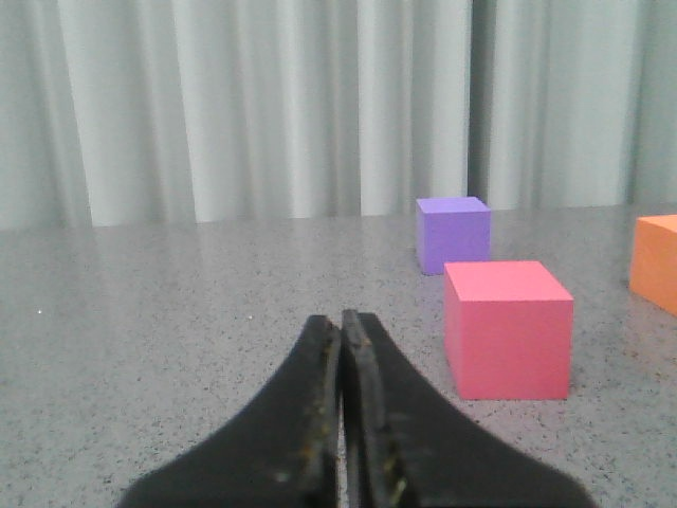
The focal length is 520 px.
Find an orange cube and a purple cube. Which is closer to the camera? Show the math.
Orange cube: pixel (656, 262), depth: about 40.0 cm
Purple cube: pixel (454, 234), depth: about 47.7 cm
Depths: 40.0 < 47.7
Closer to the camera: orange cube
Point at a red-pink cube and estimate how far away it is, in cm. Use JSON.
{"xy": [509, 328], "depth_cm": 28.3}
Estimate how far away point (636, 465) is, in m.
0.240
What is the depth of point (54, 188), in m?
0.739
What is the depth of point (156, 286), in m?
0.492
